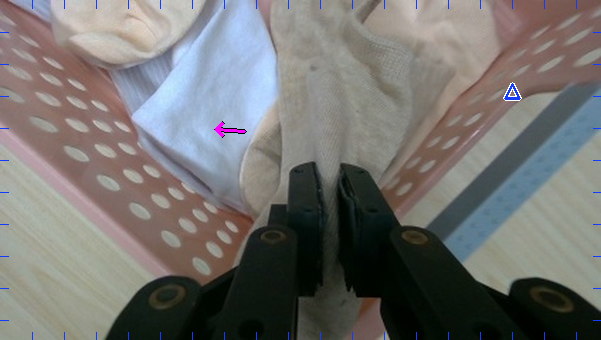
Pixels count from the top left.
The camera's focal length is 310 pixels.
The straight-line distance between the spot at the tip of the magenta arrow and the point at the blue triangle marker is 0.136 m.
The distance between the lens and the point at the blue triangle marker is 0.132 m.
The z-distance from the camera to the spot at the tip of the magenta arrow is 0.153 m.
